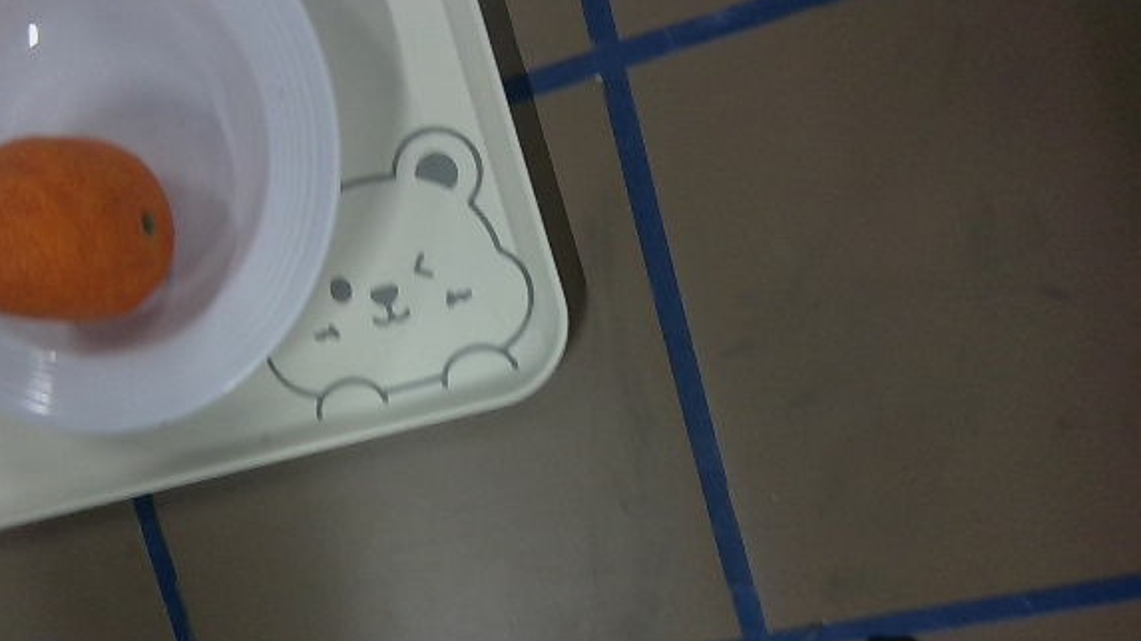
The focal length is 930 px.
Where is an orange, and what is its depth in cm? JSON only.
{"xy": [58, 231], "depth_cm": 31.2}
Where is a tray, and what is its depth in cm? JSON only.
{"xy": [435, 319], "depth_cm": 36.7}
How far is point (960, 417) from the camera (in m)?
0.336
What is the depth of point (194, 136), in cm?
37.4
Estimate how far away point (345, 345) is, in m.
0.376
